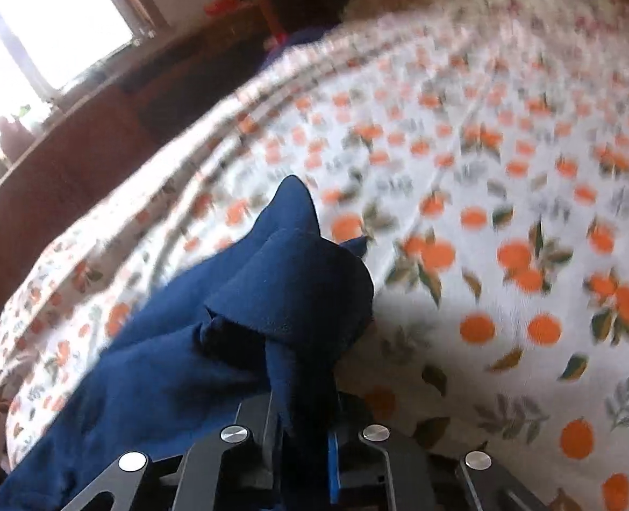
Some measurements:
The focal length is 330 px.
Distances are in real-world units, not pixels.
Q1. Checking: how far is the spot at (496, 373) from the spot at (420, 171)? Reply in plain English.
A1. I'd say 19.3 cm.

Q2. How far into the scene is the spot at (280, 415), counting from the camera? Reply in plain English.
A2. Maybe 8.4 cm.

Q3. Say whether the spot at (378, 373) sits closer to the lens than the spot at (496, 373) does. Answer yes or no.
A3. No.

Q4. how far the spot at (231, 302) from the spot at (365, 349)
Reply in plain English.
A4. roughly 10.8 cm

Q5. Is the spot at (365, 349) farther from the camera than the spot at (420, 171), or is it the other way around? Reply in plain English.
A5. The spot at (420, 171) is the farther one.

